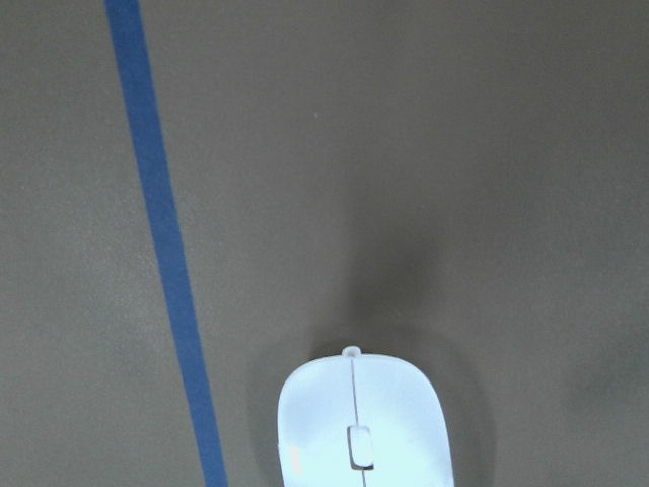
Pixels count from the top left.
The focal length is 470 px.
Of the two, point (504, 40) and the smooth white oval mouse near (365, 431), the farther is the smooth white oval mouse near (365, 431).
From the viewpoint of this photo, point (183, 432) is 193 mm away.
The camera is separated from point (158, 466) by 203 mm.
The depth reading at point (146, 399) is 189 mm.
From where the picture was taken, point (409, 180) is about 142 mm away.
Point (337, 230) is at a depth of 151 mm.
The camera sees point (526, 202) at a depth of 140 mm.
